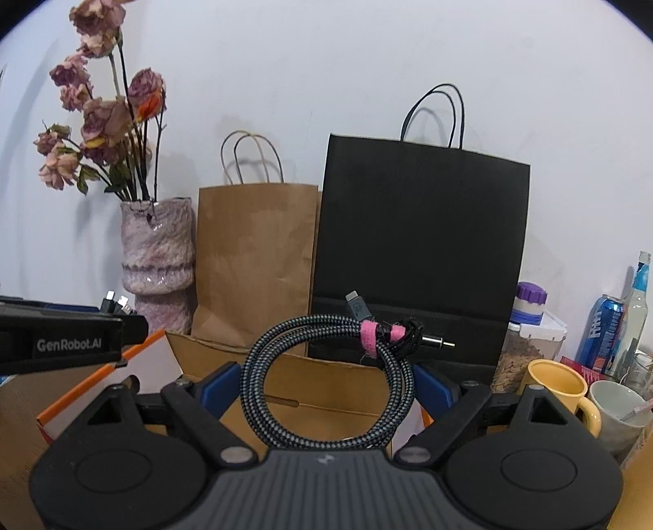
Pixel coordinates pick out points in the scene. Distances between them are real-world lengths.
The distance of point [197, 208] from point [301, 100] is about 259 millimetres.
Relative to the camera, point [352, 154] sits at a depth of 329 millimetres.
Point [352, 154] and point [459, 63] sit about 276 millimetres from each other.
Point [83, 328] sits 85 millimetres from the camera.
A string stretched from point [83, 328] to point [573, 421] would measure 163 millimetres.
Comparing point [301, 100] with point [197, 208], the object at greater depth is point [197, 208].
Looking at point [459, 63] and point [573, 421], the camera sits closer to point [573, 421].
